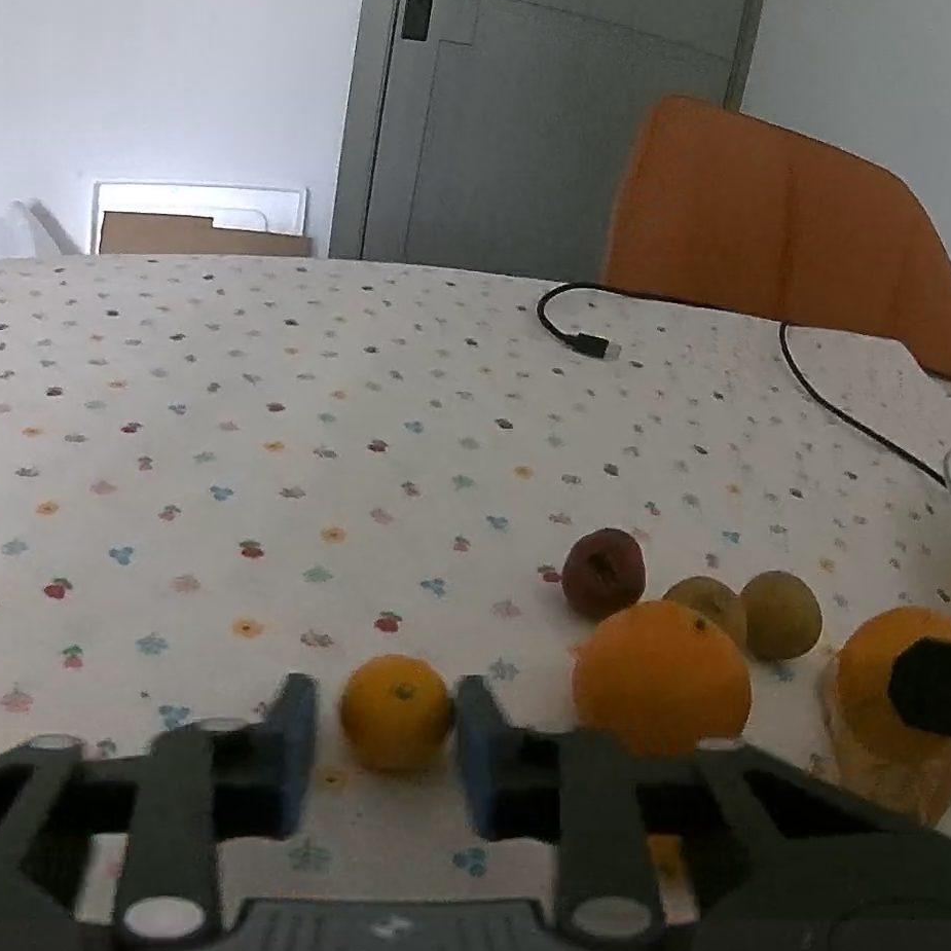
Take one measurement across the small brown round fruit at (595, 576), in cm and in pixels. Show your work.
Real size ≈ 2.5 cm
Endpoints: (563, 591), (641, 555)
Size in pixels = √((641 - 563)² + (591 - 555)²) = 86 px
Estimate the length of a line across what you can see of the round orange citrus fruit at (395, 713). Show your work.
Real size ≈ 2.5 cm
Endpoints: (395, 655), (395, 772)
Size in pixels = 772 - 655 = 117 px
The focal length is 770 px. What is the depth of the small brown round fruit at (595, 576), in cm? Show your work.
Distance from the camera = focal length · real size / size in pixels = 770 · 2.5 / 86 = 22.4 cm
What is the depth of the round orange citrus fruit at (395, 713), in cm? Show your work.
Distance from the camera = focal length · real size / size in pixels = 770 · 2.5 / 117 = 16.5 cm
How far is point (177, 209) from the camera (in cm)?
148.3
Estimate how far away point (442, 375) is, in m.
0.34
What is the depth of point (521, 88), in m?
1.43
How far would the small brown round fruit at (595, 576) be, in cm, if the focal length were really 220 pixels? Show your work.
Distance from the camera = focal length · real size / size in pixels = 220 · 2.5 / 86 = 6.4 cm
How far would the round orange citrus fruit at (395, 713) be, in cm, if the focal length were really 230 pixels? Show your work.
Distance from the camera = focal length · real size / size in pixels = 230 · 2.5 / 117 = 4.9 cm
